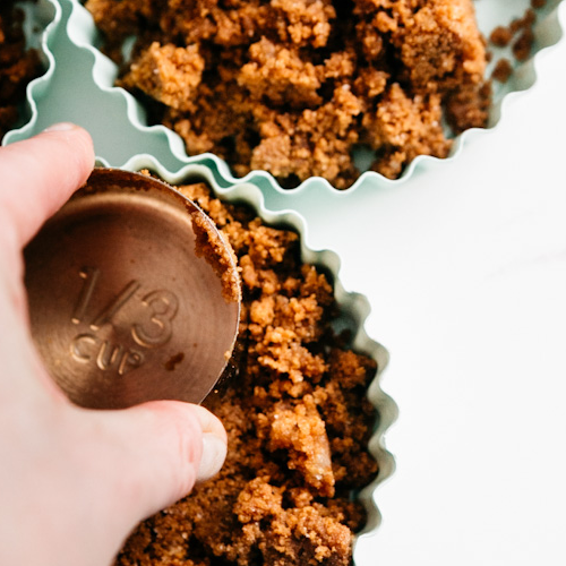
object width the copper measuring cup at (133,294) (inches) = 1.9
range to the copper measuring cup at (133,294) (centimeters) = 22.3
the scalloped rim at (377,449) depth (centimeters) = 22.9
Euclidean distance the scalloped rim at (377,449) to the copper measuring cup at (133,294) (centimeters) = 6.0
